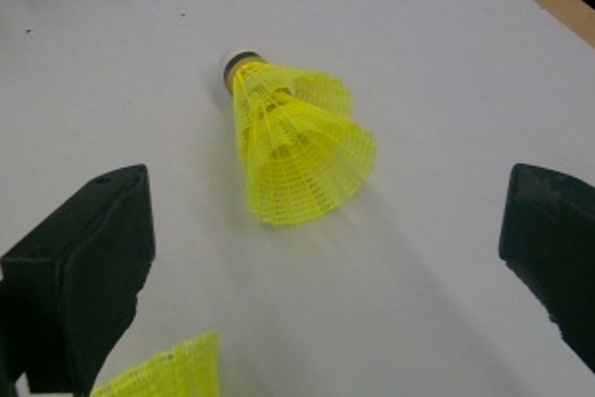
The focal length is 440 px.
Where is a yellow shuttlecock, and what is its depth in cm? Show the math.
Pixel: (306, 150)
Endpoints: (290, 69), (319, 216)
Size in pixels = sqrt((319 - 290)**2 + (216 - 69)**2) = 150 px
True size ~ 7.6 cm
Distance = focal length * true size / size in pixels = 440 * 7.6 / 150 = 22.3 cm
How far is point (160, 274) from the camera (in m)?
0.193
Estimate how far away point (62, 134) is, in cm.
22.5
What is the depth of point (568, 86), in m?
0.319
